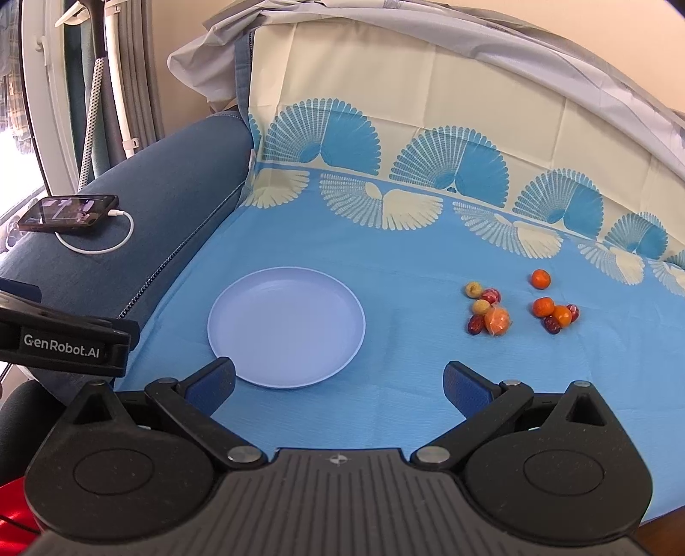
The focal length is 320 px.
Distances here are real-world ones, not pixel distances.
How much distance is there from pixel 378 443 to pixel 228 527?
0.992ft

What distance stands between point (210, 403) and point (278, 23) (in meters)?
0.76

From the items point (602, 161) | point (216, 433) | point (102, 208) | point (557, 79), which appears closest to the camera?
point (216, 433)

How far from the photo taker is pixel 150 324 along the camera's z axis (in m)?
0.38

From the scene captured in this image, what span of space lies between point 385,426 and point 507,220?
21.84 inches

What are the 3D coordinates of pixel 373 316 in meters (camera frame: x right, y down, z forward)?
(0.046, 0.041, 0.442)

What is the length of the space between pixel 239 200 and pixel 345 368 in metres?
0.45

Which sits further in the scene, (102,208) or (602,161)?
(602,161)

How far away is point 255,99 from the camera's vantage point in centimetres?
62.9

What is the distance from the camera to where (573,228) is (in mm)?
641

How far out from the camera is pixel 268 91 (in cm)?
61.1

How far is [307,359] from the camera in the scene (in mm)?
376

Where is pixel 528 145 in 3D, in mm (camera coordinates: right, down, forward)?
(420, -317, 576)

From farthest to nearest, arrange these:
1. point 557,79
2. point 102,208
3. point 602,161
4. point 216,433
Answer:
point 602,161 → point 557,79 → point 102,208 → point 216,433

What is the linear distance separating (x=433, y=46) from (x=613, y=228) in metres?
0.64

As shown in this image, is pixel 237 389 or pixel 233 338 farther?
pixel 233 338

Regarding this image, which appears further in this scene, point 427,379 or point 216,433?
point 427,379

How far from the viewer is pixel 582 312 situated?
45.3 cm

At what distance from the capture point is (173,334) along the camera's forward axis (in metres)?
0.38

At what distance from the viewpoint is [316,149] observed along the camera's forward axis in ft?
2.17

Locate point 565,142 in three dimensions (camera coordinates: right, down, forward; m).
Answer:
(0.516, -0.332, 0.546)

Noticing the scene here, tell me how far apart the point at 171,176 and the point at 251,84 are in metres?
0.34

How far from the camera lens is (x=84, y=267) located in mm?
285
